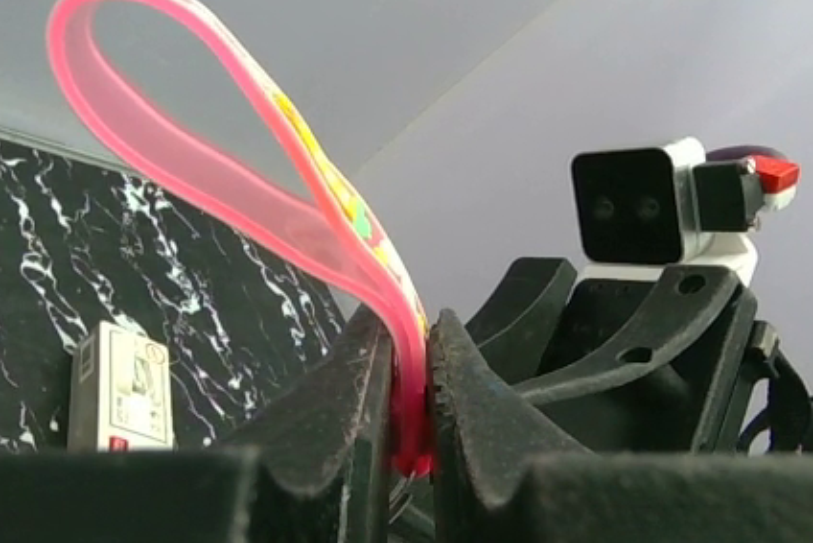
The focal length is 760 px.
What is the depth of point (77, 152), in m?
0.661
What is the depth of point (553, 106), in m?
0.847
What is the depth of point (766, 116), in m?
0.737
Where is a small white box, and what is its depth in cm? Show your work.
Position in the image: (119, 369)
Opposite edges: (71, 386), (169, 386)
Size in pixels = 169 - 71 = 98 px
Physical size: about 6.0 cm
Depth = focal length * physical size / size in pixels = 760 * 6.0 / 98 = 46.5 cm
